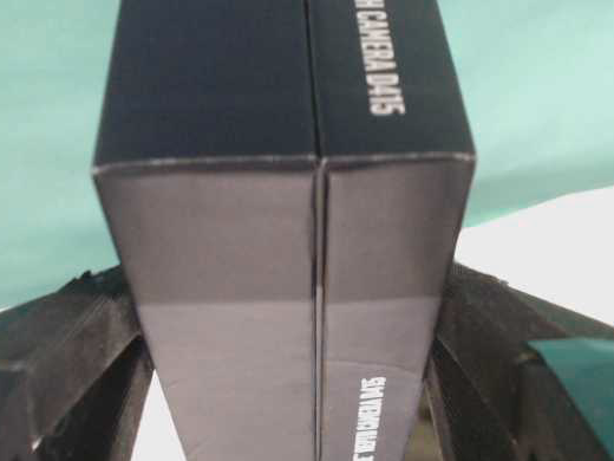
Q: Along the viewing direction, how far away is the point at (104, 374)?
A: 14.1 cm
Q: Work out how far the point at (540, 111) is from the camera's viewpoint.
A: 49.4 cm
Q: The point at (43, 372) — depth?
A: 11.1 cm
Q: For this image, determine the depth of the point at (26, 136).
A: 41.9 cm
